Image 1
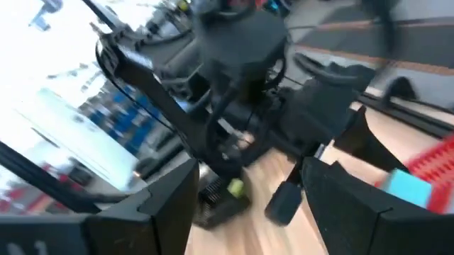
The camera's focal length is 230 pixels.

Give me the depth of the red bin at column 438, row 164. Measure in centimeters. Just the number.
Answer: 26.9
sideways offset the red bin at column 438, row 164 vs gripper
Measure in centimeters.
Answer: right 23.7
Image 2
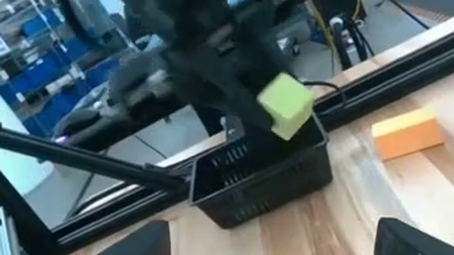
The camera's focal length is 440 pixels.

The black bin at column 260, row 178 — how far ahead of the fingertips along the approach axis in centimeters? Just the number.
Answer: 29.6
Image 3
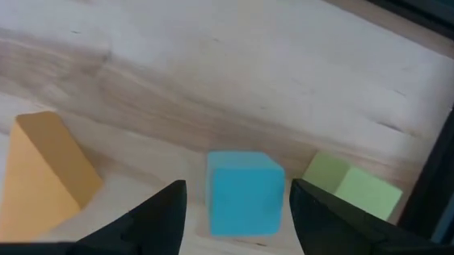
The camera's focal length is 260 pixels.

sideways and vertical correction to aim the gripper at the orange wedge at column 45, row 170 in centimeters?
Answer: left 7.4, then up 1.4
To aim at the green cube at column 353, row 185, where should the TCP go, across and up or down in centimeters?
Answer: right 4.8, then up 0.2
